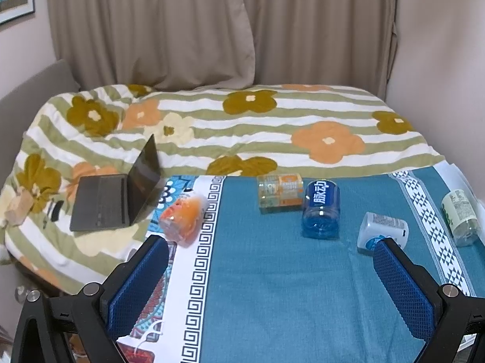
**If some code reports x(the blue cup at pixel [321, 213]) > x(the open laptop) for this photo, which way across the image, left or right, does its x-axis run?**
right

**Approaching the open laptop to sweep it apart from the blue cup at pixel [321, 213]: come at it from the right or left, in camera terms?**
right

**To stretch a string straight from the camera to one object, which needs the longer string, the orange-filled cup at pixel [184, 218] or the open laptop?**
the open laptop

